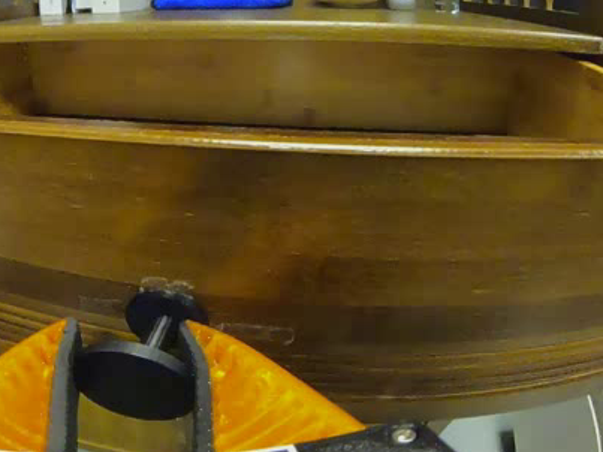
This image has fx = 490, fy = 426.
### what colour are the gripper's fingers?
orange and dark grey

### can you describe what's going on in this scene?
a gripper with two fingers is around a dark round knob on the front of a brown wooden piece of furniture. above the knob you can see into the space behind the wooden front, and a few items, including something bright blue, sit on the surface at the top.

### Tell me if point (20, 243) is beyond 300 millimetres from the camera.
no

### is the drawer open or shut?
the drawer is pulled open.

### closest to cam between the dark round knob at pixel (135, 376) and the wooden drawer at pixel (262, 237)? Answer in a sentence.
From the camera's viewpoint, the closer of the dark round knob at pixel (135, 376) and the wooden drawer at pixel (262, 237) is the dark round knob.

